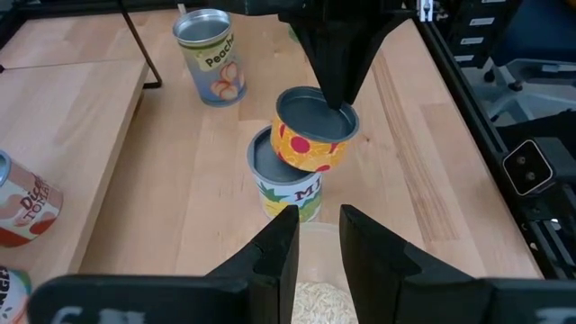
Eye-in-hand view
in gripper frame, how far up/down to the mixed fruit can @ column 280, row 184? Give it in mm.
down by 35 millimeters
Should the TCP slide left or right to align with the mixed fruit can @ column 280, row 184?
left
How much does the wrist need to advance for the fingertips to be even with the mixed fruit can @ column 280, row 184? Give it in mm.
108 millimeters
